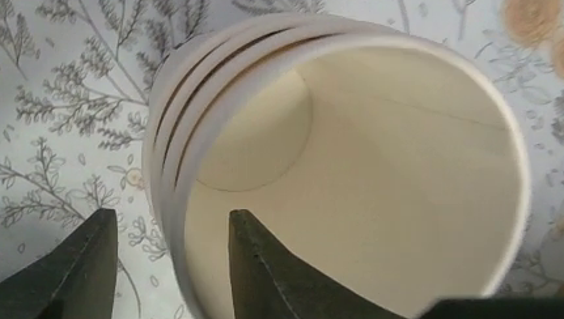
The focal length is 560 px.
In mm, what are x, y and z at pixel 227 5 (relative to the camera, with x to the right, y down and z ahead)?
(-27, -75, 273)

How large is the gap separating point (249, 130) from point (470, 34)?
158 millimetres

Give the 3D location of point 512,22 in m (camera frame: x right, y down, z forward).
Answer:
(0.125, -0.076, 0.335)

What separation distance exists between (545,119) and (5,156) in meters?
0.304

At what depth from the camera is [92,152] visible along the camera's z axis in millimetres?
266

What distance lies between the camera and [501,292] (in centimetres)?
38.1

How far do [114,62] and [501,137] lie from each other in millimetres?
172

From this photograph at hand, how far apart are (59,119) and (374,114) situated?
5.79 inches

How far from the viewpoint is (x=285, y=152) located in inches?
9.48

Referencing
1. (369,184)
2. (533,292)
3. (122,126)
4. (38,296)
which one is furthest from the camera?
(533,292)

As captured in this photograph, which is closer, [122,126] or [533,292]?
[122,126]

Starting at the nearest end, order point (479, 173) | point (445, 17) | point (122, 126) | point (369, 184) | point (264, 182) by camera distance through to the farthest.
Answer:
1. point (479, 173)
2. point (369, 184)
3. point (264, 182)
4. point (122, 126)
5. point (445, 17)

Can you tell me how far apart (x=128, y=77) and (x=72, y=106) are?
0.100 ft

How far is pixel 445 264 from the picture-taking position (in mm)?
180

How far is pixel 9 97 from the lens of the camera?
245 millimetres

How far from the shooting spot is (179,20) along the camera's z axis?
26.6 centimetres

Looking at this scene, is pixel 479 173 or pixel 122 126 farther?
pixel 122 126

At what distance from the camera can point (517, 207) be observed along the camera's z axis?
167 mm

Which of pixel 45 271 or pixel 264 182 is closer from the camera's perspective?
pixel 45 271

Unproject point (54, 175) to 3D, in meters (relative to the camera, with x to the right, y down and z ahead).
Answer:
(-0.111, 0.008, 0.261)

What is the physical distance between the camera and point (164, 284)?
297 mm

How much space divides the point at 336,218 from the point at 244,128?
0.174 ft

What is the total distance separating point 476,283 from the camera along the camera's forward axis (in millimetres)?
171
